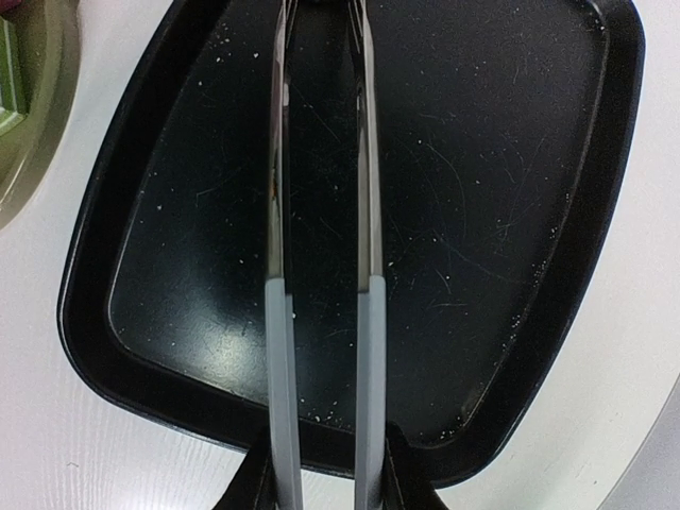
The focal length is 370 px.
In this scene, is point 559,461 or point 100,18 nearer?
point 100,18

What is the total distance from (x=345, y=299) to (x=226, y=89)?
0.365 ft

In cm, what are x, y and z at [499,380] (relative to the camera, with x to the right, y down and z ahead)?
(9.8, 7.3, 19.0)

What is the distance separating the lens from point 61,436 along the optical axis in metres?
0.161

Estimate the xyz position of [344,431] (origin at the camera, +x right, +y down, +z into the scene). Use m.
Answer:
(0.007, 0.095, 0.181)

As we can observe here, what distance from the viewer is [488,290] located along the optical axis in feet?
0.596

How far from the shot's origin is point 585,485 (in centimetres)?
23.5

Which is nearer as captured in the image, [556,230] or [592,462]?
[556,230]

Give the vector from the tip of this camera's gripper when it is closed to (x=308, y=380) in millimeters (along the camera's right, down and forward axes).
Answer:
(-11, 10, 81)

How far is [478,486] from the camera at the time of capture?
208 mm

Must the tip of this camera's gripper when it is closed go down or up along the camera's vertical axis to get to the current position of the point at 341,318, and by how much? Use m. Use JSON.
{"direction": "up", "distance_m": 0.022}

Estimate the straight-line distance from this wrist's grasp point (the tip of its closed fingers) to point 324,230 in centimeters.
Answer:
9.5

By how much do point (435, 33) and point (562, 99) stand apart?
3.44 inches

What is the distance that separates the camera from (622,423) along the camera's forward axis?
0.227 meters

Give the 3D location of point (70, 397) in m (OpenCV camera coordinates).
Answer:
(-0.148, 0.080, 0.159)

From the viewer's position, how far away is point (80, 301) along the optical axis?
13.6cm

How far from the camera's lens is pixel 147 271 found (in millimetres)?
155

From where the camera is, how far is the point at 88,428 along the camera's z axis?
163 millimetres

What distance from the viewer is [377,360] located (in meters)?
0.075

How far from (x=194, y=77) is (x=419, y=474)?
16.9 centimetres

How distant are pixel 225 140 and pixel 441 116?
102 millimetres

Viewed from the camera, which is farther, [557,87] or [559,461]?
[559,461]

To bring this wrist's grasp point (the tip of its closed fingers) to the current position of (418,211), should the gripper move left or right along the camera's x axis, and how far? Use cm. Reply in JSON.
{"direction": "right", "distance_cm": 4.1}

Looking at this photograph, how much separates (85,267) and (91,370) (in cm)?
5.1

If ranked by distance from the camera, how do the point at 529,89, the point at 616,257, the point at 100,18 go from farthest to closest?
the point at 616,257 → the point at 529,89 → the point at 100,18

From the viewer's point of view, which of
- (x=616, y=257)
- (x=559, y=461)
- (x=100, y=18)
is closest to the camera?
(x=100, y=18)

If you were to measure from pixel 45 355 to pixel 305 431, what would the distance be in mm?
151
